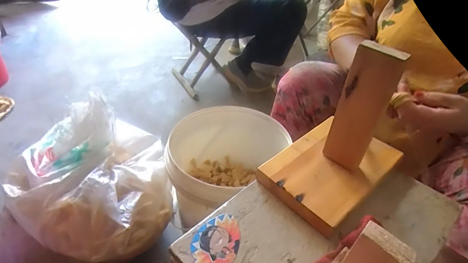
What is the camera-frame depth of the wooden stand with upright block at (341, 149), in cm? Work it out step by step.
Opposite edges: (408, 54), (285, 204)
Actual size parallel to the image plane ≈ 27.0 cm
Size in pixels = sqrt((408 - 285)^2 + (204 - 54)^2) = 194 px
Focal length ≈ 300 px
Depth = focal length * actual size / size in pixels = 300 * 27.0 / 194 = 41.8 cm
